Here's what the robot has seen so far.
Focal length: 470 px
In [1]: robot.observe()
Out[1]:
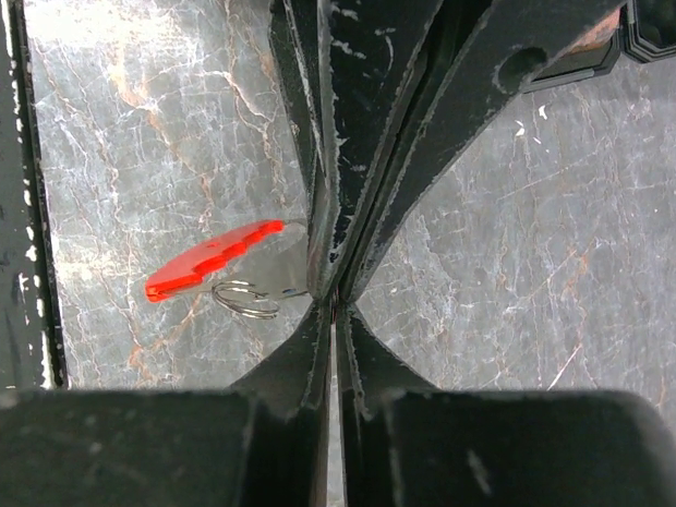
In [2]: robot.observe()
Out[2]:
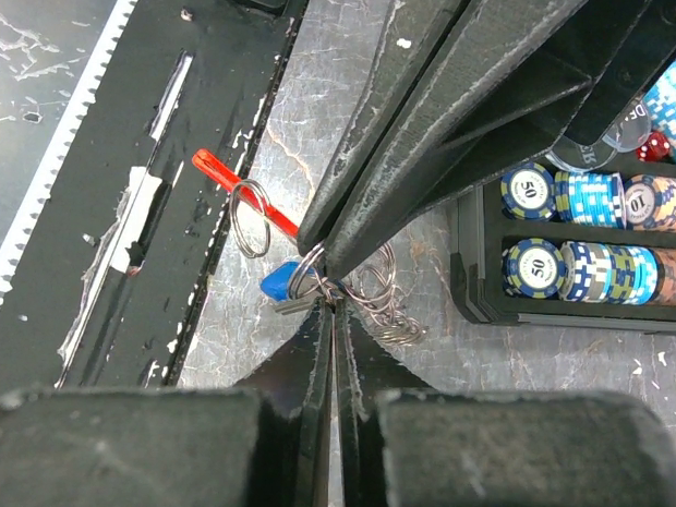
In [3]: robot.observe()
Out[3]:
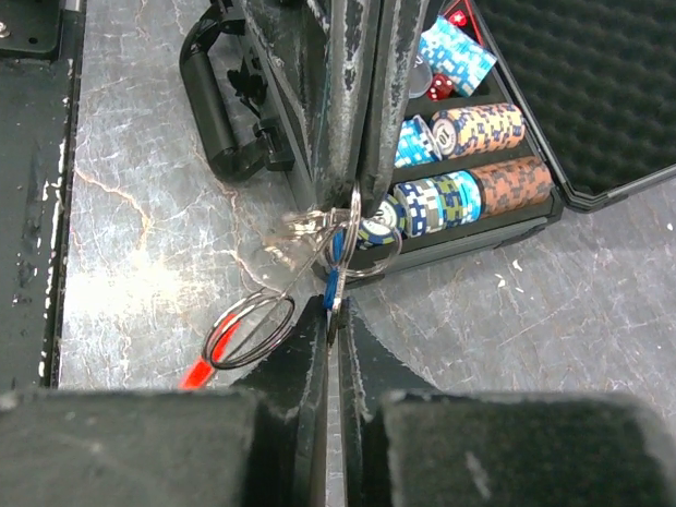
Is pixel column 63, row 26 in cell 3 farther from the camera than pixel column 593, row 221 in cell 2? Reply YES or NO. YES
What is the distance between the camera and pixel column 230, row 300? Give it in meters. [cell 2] 0.325
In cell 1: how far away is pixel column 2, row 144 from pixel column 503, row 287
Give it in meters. 0.357
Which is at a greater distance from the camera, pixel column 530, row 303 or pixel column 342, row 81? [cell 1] pixel column 530, row 303
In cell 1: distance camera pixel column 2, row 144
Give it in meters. 0.265
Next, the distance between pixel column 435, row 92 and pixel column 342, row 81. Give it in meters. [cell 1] 0.017
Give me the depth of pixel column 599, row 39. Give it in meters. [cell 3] 0.404
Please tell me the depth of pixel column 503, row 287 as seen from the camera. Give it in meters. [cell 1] 0.384
